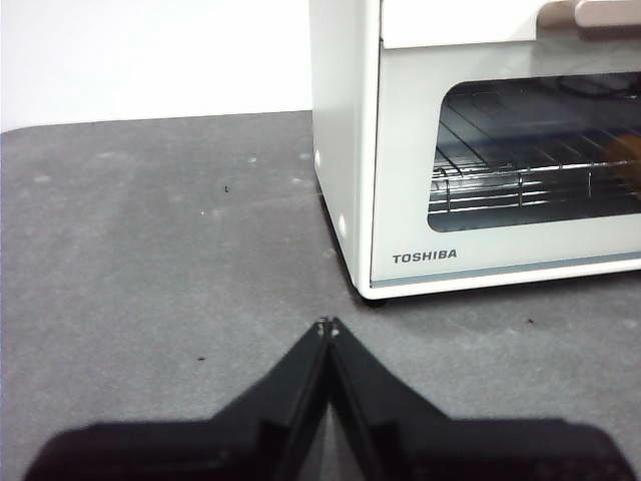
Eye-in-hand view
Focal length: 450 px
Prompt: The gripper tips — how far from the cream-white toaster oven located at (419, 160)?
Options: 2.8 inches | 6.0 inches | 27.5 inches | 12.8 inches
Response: 6.0 inches

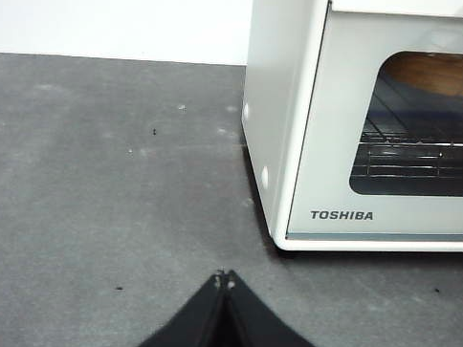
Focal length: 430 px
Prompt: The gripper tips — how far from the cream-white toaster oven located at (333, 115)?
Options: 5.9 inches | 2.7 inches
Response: 5.9 inches

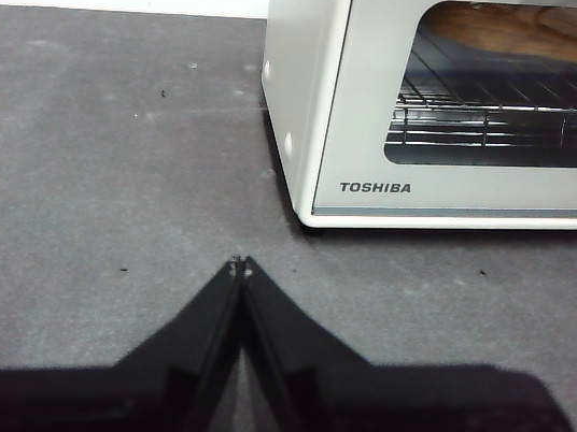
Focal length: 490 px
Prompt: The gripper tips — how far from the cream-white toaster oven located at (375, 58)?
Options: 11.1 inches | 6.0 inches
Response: 6.0 inches

